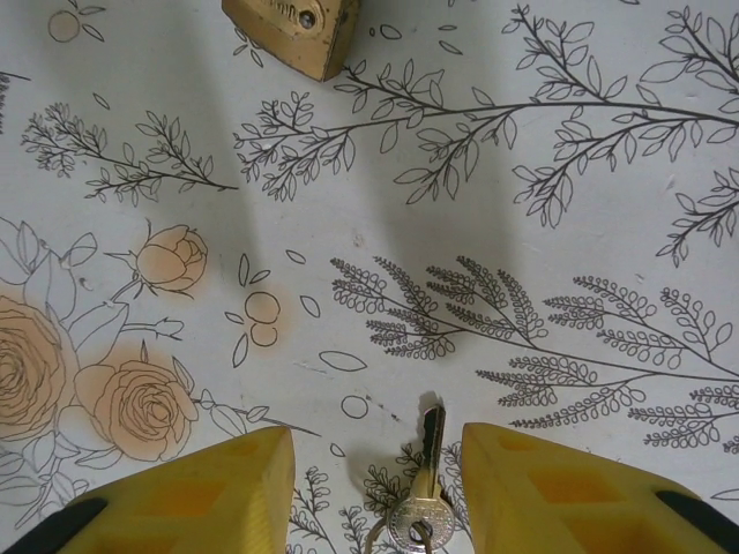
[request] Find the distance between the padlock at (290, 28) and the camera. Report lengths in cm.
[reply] Approx. 9.1 centimetres.
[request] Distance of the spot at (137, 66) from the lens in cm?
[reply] Approx. 11.1 centimetres.
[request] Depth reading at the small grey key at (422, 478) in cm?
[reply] Approx. 10.4 centimetres.
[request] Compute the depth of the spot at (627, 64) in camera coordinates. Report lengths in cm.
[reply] Approx. 9.5 centimetres.
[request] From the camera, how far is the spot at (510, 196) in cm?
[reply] Approx. 9.9 centimetres.
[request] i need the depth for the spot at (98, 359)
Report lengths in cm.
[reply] Approx. 11.6 centimetres.
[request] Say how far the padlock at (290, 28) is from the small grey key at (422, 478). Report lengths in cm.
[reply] Approx. 10.2 centimetres.
